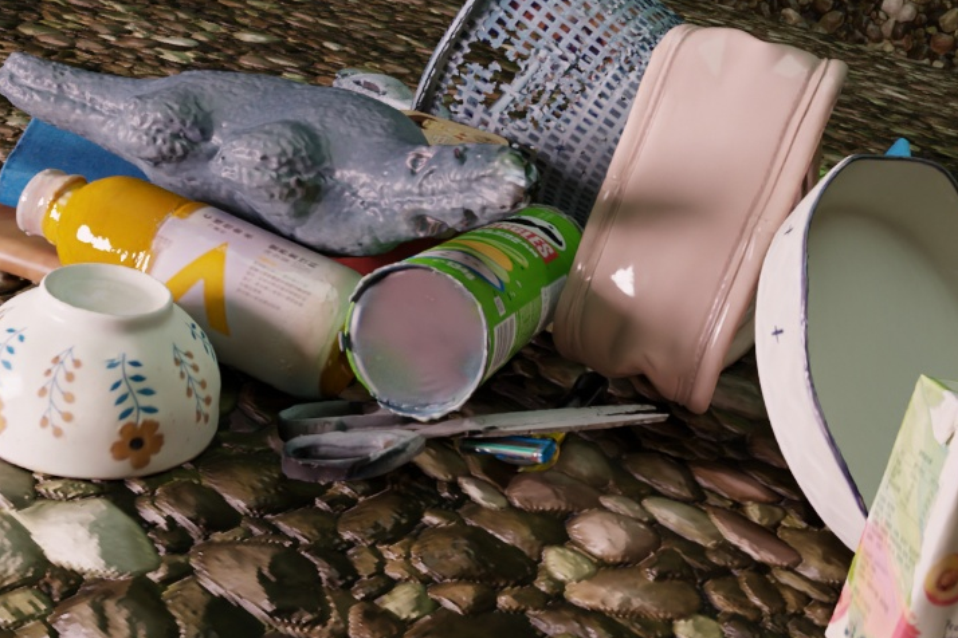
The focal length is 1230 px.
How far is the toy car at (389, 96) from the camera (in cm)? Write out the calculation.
Opposite edges: (335, 77), (433, 116)
True span across the line of sight ≈ 9.9 cm
Span in the image = √((433 − 335)² + (116 − 77)²) = 105 px
Depth = focal length × true span / span in the image = 1230 × 9.9 / 105 = 116.0 cm
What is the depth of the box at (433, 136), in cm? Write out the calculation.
Opposite edges: (433, 115), (360, 274)
True span across the line of sight ≈ 11.4 cm
Span in the image = √((433 − 360)² + (274 − 115)²) = 175 px
Depth = focal length × true span / span in the image = 1230 × 11.4 / 175 = 80.1 cm
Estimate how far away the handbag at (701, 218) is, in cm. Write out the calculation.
Opposite edges: (745, 32), (612, 378)
True span across the line of sight ≈ 20.9 cm
Span in the image = √((745 − 612)² + (378 − 32)²) = 371 px
Depth = focal length × true span / span in the image = 1230 × 20.9 / 371 = 69.3 cm
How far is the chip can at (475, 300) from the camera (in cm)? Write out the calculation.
Opposite edges: (340, 337), (581, 233)
True span across the line of sight ≈ 13.6 cm
Span in the image = √((581 − 340)² + (337 − 233)²) = 262 px
Depth = focal length × true span / span in the image = 1230 × 13.6 / 262 = 63.8 cm
